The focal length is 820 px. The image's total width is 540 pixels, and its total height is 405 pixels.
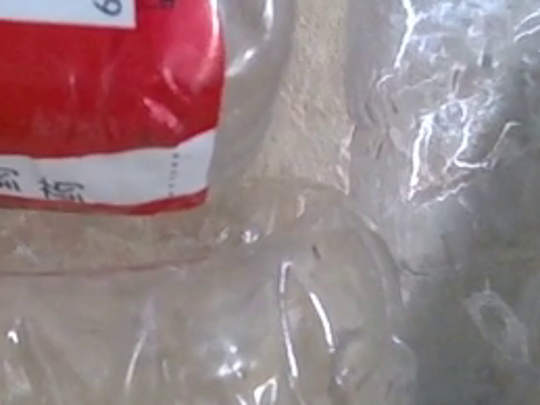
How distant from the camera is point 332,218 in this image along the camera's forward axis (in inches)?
5.09

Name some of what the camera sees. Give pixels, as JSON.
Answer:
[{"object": "clear bottle", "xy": [136, 397]}]

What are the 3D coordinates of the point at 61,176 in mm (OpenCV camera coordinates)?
(-17, -2, 66)

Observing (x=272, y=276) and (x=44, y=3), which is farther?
(x=272, y=276)

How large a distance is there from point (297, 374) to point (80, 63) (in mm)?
83

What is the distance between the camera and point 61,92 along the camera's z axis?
2.36 inches

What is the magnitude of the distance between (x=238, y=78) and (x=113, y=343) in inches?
2.81

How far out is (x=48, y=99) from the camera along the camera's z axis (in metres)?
0.060

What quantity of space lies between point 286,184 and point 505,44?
0.123 ft

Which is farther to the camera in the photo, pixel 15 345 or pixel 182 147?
pixel 15 345

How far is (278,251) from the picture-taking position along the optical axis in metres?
0.129

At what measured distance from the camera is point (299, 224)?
12.9cm

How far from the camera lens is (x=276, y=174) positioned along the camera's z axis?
0.414ft

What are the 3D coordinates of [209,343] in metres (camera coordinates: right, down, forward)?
(-0.010, 0.022, 0.127)

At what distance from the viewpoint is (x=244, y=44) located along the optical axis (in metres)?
0.064

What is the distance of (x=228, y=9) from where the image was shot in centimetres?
6.2

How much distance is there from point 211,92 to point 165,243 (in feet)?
0.215
